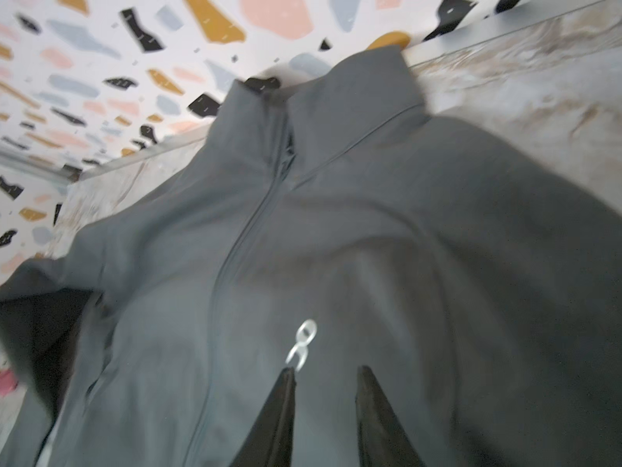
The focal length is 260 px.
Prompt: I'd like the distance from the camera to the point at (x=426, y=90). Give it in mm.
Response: 186

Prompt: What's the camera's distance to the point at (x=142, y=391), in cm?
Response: 26.5

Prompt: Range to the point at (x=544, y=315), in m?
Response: 0.112

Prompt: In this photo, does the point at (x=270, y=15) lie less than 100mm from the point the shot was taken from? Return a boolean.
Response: false

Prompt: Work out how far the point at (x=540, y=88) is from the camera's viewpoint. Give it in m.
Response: 0.145

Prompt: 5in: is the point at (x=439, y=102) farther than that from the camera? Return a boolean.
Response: true

